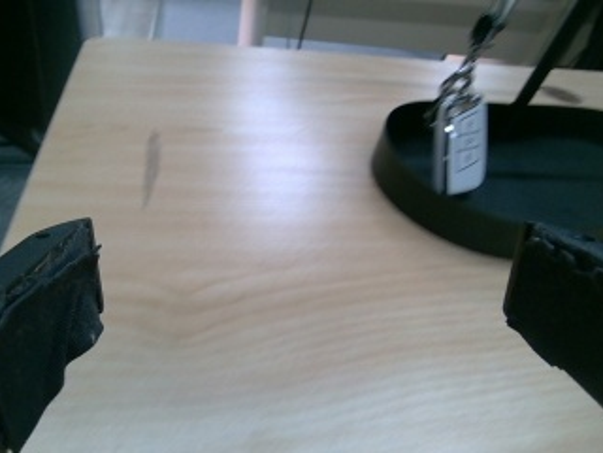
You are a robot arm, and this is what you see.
Taking its longest dimension, the key fob seen at [460, 117] measures about 68 millimeters.
The key fob seen at [460, 117] lies at roughly 276 millimeters from the camera.
